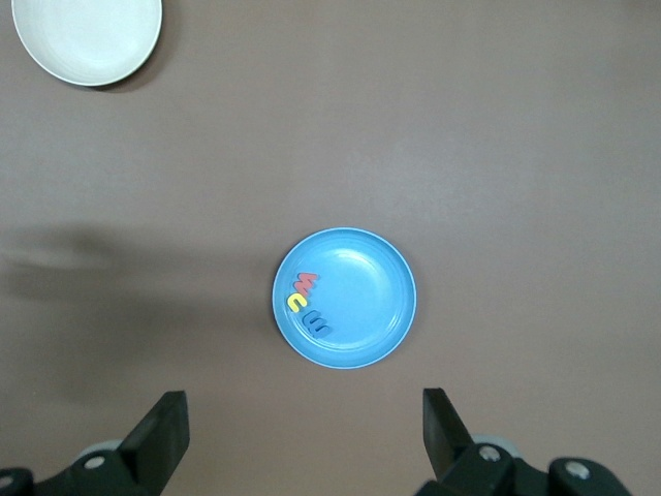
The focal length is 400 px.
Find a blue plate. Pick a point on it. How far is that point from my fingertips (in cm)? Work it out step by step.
Where the fingertips would meet: at (306, 395), depth ≈ 16.4 cm
Blue plate: at (345, 284), depth ≈ 56.6 cm
Forward = object depth - fingertip depth = 56.6 - 16.4 = 40.2 cm
Right of the fingertips ≈ 2.9 cm
Down from the fingertips ≈ -1.0 cm
Total distance = √(forward² + right² + down²) = √(40.2² + 2.9² + (-1.0)²) = 40.3 cm
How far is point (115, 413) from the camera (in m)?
0.589
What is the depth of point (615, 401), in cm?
57.8
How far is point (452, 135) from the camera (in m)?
0.554
